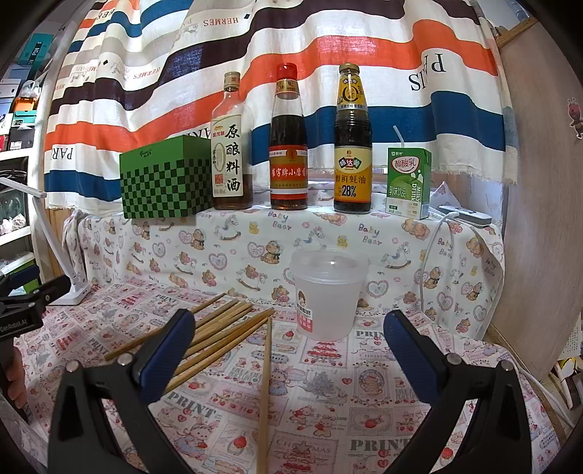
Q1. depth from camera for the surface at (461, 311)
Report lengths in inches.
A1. 12 in

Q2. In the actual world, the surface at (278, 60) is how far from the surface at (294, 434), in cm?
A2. 52 cm

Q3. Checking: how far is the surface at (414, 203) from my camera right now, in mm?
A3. 289 mm

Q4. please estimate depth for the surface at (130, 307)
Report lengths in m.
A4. 0.31 m

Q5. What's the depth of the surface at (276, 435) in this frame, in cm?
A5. 14 cm

